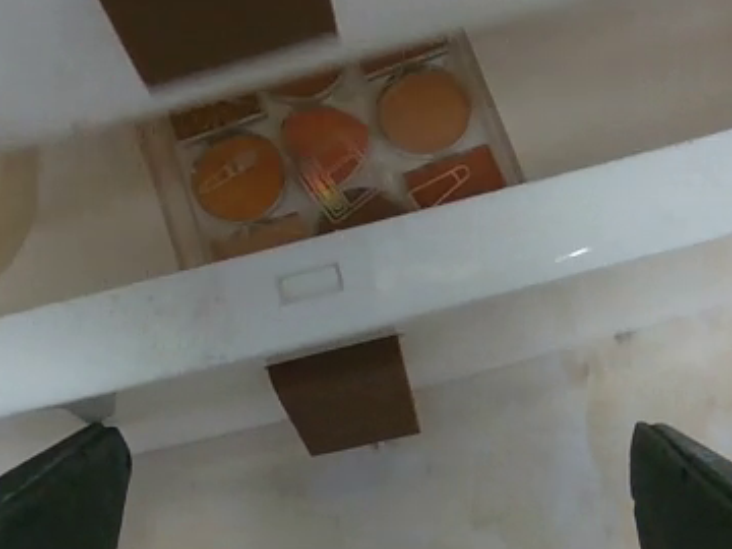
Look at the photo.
Q: closer to camera: the eyeshadow palette at (334, 163) or the spot at pixel (617, 486)?
A: Looking at the eyeshadow palette at (334, 163) and the spot at pixel (617, 486), the camera sits closer to the eyeshadow palette at (334, 163).
Q: Guess how far the spot at pixel (354, 362) is from the lens. Report lengths in centimetres. No need to be exact.
A: The distance between the lens and the spot at pixel (354, 362) is 13 centimeters.
Q: Pick the nearer of the spot at pixel (708, 240) and the spot at pixel (112, 484).
A: In the comparison between the spot at pixel (708, 240) and the spot at pixel (112, 484), the closer to the camera is the spot at pixel (708, 240).
Q: Compute the depth of the spot at pixel (155, 328) in camera coordinates. Report lengths in centimetres. No need to be exact.
A: Looking through the camera, the spot at pixel (155, 328) is about 12 centimeters away.
Q: In this picture, how far from the camera is the spot at pixel (694, 29) (centimetres)? No need to be exact.
A: The estimated depth of the spot at pixel (694, 29) from the camera is 19 centimeters.
Q: Checking: how far is the spot at pixel (582, 344) from my camera right now (centimetres)? No need to be exact.
A: Seen from the camera, the spot at pixel (582, 344) lies at a depth of 19 centimeters.
Q: Checking: how far is the spot at pixel (708, 240) from the eyeshadow palette at (334, 163) (centimetres)? No need to be exact.
A: A straight line from the spot at pixel (708, 240) to the eyeshadow palette at (334, 163) would be 6 centimeters long.
Q: How far are the spot at pixel (694, 29) and the spot at pixel (582, 344) from each other (centimetres)? No need to be exact.
A: The actual distance between the spot at pixel (694, 29) and the spot at pixel (582, 344) is close to 7 centimeters.
